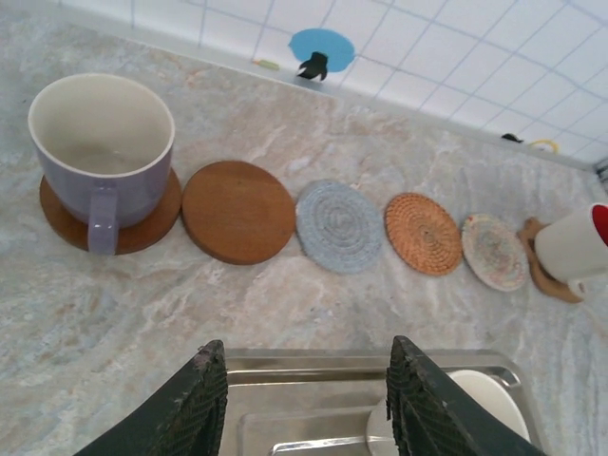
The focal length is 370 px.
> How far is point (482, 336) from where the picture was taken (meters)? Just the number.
0.408
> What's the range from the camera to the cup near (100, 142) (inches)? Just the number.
12.0
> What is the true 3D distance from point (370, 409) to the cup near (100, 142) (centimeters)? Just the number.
32.3
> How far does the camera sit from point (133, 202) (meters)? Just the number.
0.263
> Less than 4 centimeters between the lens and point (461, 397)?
Nope.
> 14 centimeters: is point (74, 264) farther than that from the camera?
Yep.
